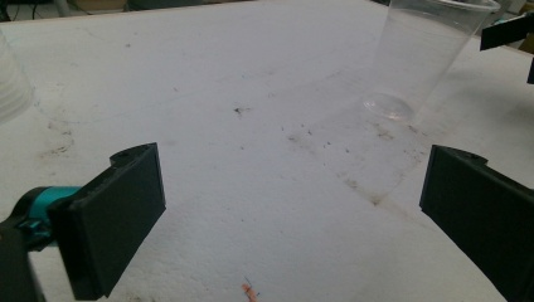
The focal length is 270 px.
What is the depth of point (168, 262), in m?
0.122
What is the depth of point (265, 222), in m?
0.144
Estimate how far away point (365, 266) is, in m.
0.133
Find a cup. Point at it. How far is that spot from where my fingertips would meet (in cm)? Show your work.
Where the fingertips would meet: pixel (290, 169), depth ≈ 11.4 cm
Cup: pixel (431, 27), depth ≈ 18.8 cm
Forward = object depth − fingertip depth = 18.8 − 11.4 = 7.4 cm
Right of the fingertips ≈ 10.4 cm
Down from the fingertips ≈ -9.3 cm
Distance = √(forward² + right² + down²) = √(7.4² + 10.4² + (-9.3)²) = 15.8 cm
